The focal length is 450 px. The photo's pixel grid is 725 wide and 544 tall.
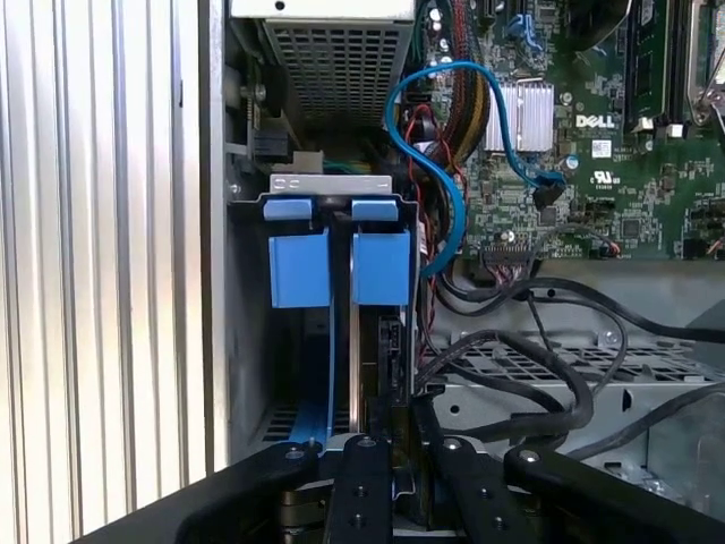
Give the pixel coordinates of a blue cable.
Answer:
(436, 169)

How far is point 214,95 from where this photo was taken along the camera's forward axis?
146 millimetres

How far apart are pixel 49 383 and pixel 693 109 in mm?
482

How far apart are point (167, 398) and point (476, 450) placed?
0.27 metres

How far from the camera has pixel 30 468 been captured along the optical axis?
31.5 centimetres

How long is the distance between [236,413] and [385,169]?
0.470ft

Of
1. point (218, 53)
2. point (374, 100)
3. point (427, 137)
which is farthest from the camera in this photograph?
point (427, 137)

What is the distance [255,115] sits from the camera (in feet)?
0.58

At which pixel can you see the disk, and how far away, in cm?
[381, 272], 16.4 cm

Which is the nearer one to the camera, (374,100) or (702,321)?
(374,100)

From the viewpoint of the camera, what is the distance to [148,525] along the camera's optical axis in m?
0.08

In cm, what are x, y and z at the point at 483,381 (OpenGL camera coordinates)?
(5.9, -5.0, -21.7)

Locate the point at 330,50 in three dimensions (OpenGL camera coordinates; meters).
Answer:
(-0.012, 0.087, -0.171)

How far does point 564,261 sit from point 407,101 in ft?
0.51

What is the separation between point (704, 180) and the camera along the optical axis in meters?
0.30

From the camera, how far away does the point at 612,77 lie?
0.29m

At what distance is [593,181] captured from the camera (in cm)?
30.0

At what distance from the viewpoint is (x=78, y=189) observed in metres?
0.31

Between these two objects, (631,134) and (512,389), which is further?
(631,134)
